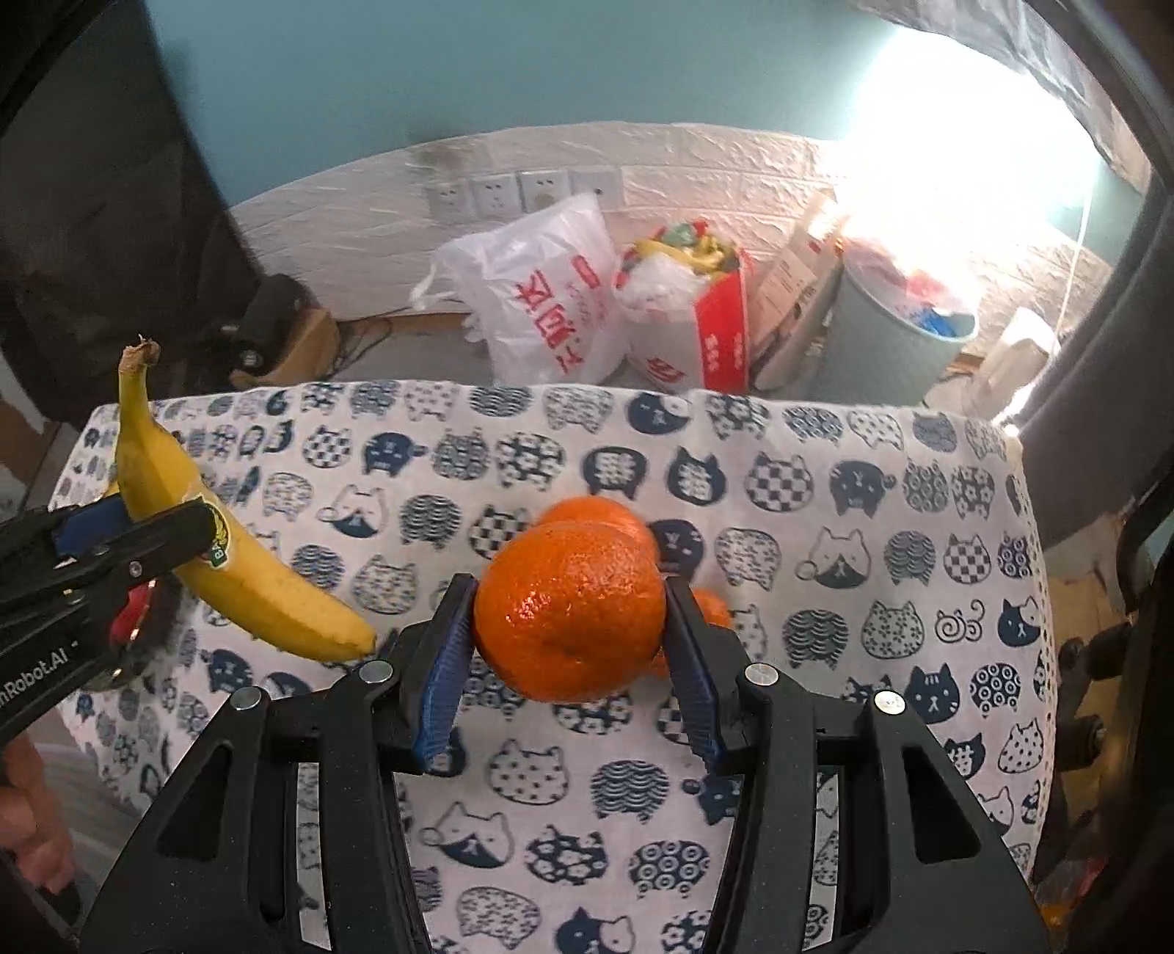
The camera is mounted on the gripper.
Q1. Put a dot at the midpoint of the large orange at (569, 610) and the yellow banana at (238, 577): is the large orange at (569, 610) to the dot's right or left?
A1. right

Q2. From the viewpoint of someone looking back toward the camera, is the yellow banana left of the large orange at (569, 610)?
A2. no

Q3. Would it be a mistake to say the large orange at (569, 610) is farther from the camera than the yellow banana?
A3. yes

